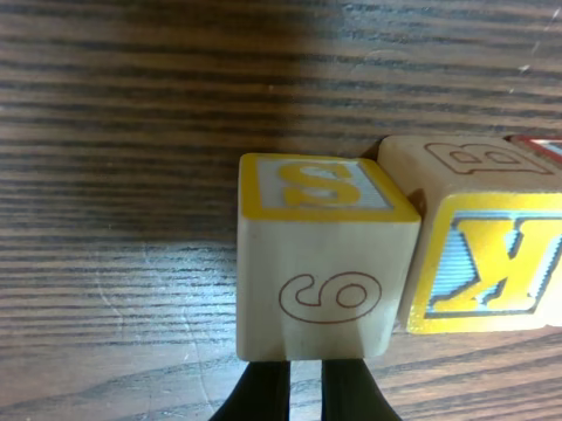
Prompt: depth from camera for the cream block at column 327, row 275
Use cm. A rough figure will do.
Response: around 6cm

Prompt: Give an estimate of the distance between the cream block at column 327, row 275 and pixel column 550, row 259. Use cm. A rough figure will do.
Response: around 4cm

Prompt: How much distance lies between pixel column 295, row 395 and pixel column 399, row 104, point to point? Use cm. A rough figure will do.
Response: around 10cm

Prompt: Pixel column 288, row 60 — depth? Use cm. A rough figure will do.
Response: around 7cm

